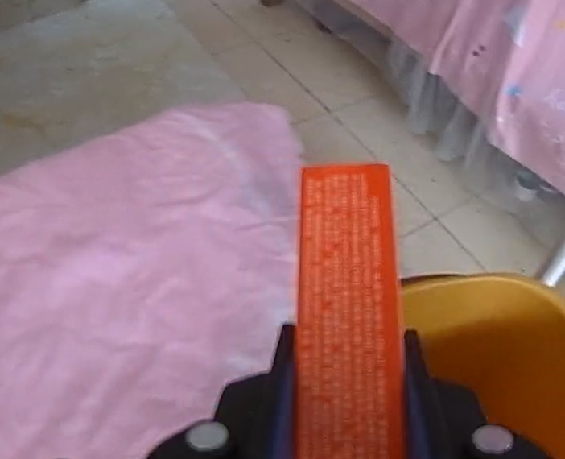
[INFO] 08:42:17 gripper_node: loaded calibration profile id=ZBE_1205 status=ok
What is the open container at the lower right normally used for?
It is normally used for holding things, such as rubbish or water.
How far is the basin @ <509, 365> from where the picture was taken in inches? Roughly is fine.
I'd estimate 17 in.
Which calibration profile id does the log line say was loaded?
ZBE_1205
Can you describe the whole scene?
A gripper holds a long, narrow orange-red box covered in small print. A pink cloth-covered surface is on the left, and a yellow-orange container is at the lower right. Behind them is a tiled floor, with another pink cover and a sheer ruffled edge at the upper right.
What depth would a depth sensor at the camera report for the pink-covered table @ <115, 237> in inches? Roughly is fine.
Its depth is about 10 in.
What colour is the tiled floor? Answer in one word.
Beige
